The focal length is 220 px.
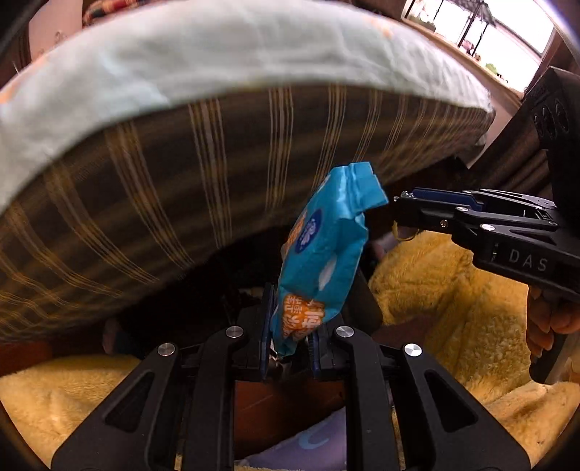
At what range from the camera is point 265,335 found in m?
0.08

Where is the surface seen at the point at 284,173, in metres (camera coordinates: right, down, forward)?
(-0.004, -0.037, 0.133)

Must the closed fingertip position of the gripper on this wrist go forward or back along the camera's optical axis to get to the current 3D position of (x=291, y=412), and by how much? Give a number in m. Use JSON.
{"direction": "forward", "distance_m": 0.218}

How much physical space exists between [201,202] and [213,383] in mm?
90

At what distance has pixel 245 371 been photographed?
63 mm

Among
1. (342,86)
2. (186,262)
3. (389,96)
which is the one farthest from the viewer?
(186,262)

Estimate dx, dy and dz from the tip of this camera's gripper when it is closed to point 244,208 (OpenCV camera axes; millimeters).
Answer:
(-29, -51, 9)

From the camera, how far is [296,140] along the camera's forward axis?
0.386 ft

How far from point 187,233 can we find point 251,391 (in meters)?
0.38

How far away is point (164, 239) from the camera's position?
0.12m

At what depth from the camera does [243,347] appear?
0.244 ft

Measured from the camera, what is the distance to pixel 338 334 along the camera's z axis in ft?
0.24

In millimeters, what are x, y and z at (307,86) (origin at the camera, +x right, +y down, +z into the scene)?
(8, -74, 95)

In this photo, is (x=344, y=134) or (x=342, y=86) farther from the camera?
(x=344, y=134)

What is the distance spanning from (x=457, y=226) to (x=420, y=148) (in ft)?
0.55

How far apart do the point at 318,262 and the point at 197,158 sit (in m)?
0.07

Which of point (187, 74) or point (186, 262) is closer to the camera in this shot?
point (187, 74)

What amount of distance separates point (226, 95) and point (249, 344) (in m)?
0.10

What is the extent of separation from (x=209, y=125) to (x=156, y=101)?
2.7 cm

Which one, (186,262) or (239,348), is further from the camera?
(186,262)

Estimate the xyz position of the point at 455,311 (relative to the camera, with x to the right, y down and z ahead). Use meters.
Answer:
(0.219, 0.103, 0.223)

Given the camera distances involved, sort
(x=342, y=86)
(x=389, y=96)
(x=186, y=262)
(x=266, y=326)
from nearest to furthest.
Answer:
(x=266, y=326) < (x=342, y=86) < (x=389, y=96) < (x=186, y=262)

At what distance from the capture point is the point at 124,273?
0.380 ft

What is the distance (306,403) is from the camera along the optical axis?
0.36 m

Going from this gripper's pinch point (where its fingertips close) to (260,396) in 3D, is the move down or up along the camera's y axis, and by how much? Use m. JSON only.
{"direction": "down", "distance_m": 0.284}

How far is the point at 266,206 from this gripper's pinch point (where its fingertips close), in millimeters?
60

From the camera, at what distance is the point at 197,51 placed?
0.210 ft
